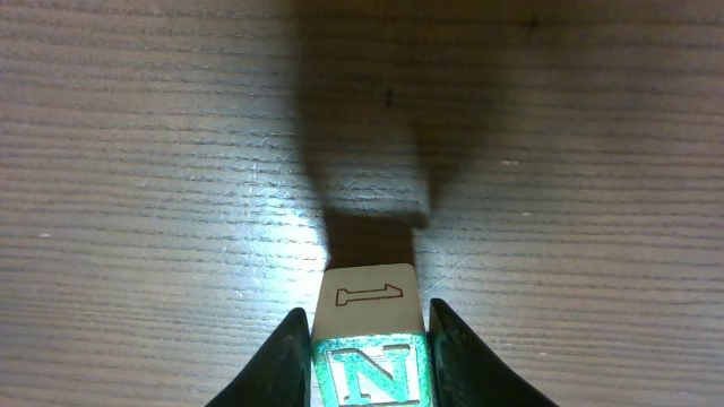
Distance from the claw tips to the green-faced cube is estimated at 0.007 m.
